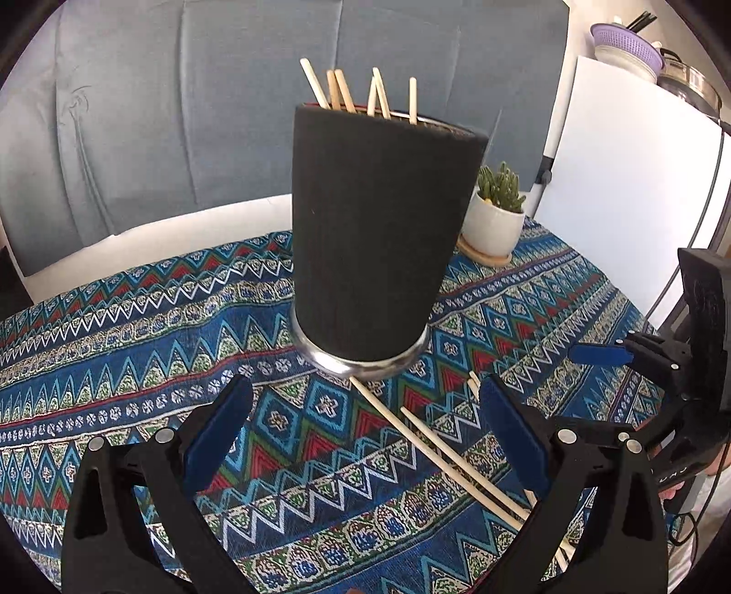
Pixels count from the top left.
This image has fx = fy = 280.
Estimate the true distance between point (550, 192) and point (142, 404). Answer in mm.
around 963 mm
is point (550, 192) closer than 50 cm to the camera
no
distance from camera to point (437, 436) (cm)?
around 16.2 cm
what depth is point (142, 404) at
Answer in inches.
around 5.7 in
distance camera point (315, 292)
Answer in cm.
around 16.8 cm
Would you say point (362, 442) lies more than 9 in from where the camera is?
no
